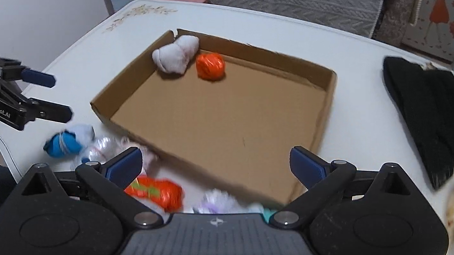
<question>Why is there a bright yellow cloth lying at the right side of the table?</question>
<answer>The cloth there is black, not yellow.</answer>
<question>Need depth of the orange ball located at x=211, y=66 from the camera. I need it in centimeters.</question>
<answer>39.4cm, roughly.</answer>
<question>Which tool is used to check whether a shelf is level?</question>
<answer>A spirit level</answer>
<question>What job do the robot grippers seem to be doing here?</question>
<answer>Putting small bundles into a cardboard box</answer>
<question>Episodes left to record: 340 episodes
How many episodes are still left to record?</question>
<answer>340 episodes</answer>
<question>Is the width of the orange ball located at x=211, y=66 above 8cm?</question>
<answer>Nope</answer>
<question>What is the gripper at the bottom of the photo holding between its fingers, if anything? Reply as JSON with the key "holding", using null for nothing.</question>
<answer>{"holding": null}</answer>
